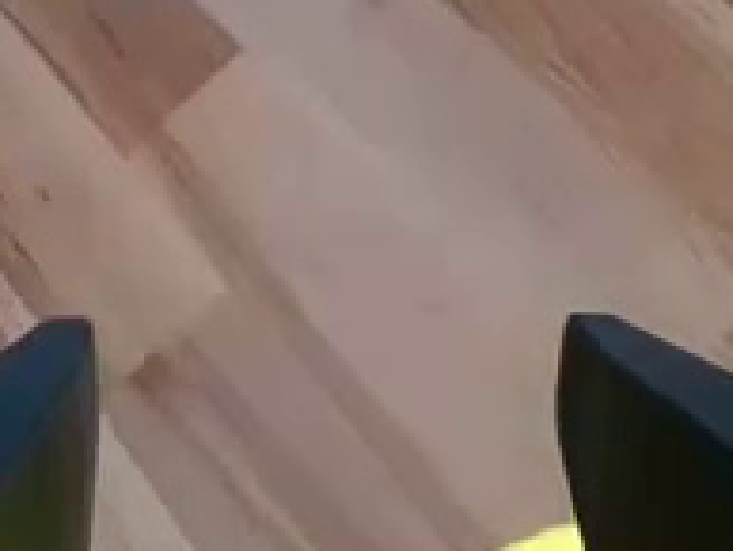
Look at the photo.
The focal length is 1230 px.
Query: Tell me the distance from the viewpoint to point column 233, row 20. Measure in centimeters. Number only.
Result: 33
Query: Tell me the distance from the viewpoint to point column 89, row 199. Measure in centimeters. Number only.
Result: 33
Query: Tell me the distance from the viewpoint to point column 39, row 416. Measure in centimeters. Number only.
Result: 8
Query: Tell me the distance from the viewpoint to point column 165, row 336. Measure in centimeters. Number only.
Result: 31
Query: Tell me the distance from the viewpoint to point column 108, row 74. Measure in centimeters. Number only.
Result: 34
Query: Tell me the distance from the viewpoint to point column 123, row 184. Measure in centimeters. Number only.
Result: 32
